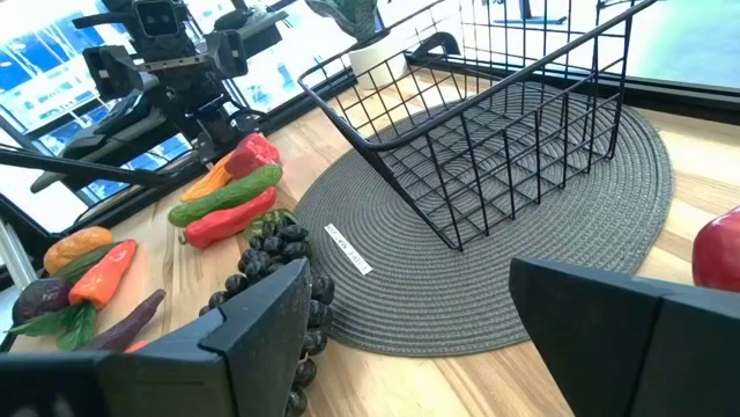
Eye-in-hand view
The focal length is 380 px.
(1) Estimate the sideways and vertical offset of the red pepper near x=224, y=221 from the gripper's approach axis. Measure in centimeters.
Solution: left by 20.0 cm and down by 12.0 cm
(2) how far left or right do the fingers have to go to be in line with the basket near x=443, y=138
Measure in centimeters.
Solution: right by 6.8 cm
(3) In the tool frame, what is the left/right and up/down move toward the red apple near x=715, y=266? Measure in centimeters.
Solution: right by 15.1 cm and down by 3.2 cm
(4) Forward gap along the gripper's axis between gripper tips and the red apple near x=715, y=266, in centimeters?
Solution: around 6.1 cm
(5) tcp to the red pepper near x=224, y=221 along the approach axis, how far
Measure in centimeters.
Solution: around 33.1 cm
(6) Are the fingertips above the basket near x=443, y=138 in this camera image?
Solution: no
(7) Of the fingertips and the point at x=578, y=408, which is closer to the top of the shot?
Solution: the fingertips
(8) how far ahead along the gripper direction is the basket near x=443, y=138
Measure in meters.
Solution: around 0.363 m
